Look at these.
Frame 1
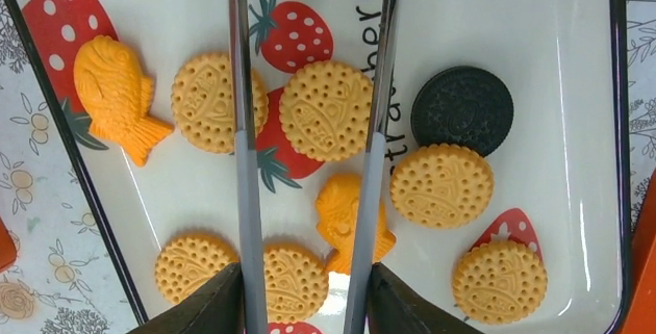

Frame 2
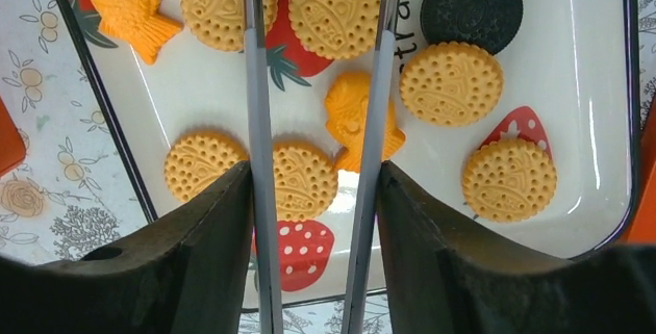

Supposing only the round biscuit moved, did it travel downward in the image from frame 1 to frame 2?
no
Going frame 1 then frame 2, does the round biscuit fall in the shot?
no
